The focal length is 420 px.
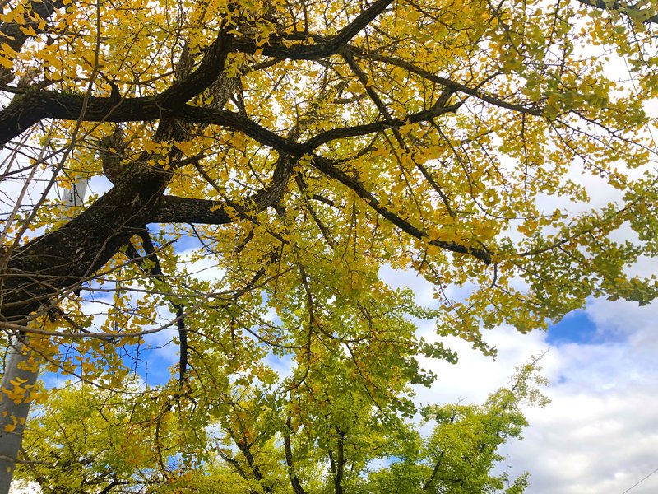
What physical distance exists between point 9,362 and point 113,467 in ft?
19.0

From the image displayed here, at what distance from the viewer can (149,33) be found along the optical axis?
3.29m

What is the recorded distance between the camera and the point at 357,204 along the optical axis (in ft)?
13.7

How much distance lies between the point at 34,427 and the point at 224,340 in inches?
250

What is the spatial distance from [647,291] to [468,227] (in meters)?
1.70

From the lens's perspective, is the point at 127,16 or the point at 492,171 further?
the point at 492,171

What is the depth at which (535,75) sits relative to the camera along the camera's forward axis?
195 cm

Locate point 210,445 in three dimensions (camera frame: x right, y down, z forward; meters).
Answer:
(-1.46, 2.46, 5.18)

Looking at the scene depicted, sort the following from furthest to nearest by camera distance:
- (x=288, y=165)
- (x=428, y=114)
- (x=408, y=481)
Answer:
1. (x=408, y=481)
2. (x=288, y=165)
3. (x=428, y=114)

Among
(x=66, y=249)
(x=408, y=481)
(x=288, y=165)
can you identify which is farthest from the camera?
(x=408, y=481)

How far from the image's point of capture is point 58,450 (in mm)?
9656

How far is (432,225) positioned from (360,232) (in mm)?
1459

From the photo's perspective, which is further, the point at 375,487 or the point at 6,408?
the point at 375,487

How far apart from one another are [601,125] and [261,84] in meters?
4.40

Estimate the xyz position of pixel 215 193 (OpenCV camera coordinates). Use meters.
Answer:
(-1.36, -0.63, 4.98)

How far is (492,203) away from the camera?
2430 millimetres

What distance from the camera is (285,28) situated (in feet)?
12.1

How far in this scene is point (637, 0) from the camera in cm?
239

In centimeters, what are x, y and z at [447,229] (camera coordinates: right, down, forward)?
(70, -10, 246)

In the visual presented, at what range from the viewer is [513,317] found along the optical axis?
3770mm

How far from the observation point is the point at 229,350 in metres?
5.01

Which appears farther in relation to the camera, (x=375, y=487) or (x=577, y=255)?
(x=375, y=487)

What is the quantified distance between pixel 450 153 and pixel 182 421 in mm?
4100
